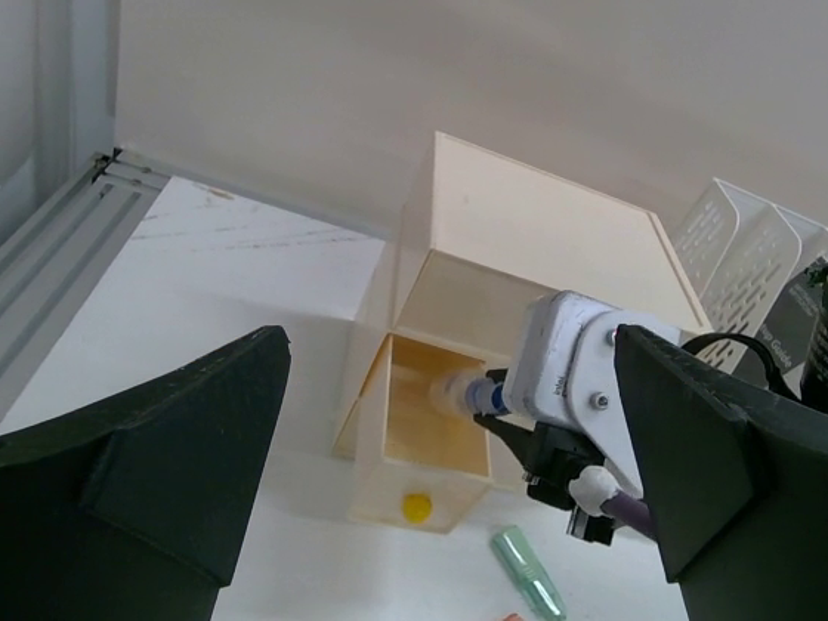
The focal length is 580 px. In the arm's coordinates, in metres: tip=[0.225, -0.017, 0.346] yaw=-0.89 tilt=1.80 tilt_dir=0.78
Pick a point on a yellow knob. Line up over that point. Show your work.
Yellow knob: at (417, 507)
Spot straight below the gripper: below the picture
Offset right in the picture ≈ 0.069 m
Offset up in the picture ≈ 0.091 m
Picture right, in the arm's axes = (cos(yaw), sin(yaw)) = (cos(-0.89), sin(-0.89)) = (0.629, -0.777)
Picture up, in the arm's axes = (-sin(yaw), cos(yaw)) = (0.777, 0.629)
Move = offset right × picture right + offset up × picture up = 0.069 × (0.629, -0.777) + 0.091 × (0.777, 0.629) = (0.114, 0.004) m
Target = tip + move = (0.225, -0.017) + (0.114, 0.004) = (0.339, -0.013) m
Distance to move = √(0.114² + 0.004²) = 0.114 m
Lined up to begin with (within 0.02 m)? 0.114 ≥ 0.02, so no
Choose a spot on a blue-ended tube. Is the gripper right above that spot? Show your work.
Blue-ended tube: at (466, 392)
Spot straight below the gripper: below the picture
Offset right in the picture ≈ 0.070 m
Offset up in the picture ≈ 0.126 m
Picture right, in the arm's axes = (cos(yaw), sin(yaw)) = (cos(-0.89), sin(-0.89)) = (0.629, -0.777)
Picture up, in the arm's axes = (-sin(yaw), cos(yaw)) = (0.777, 0.629)
Move = offset right × picture right + offset up × picture up = 0.070 × (0.629, -0.777) + 0.126 × (0.777, 0.629) = (0.142, 0.025) m
Target = tip + move = (0.225, -0.017) + (0.142, 0.025) = (0.367, 0.008) m
Distance to move = √(0.142² + 0.025²) = 0.144 m
Lined up (within 0.02 m)? 0.144 ≥ 0.02, so no
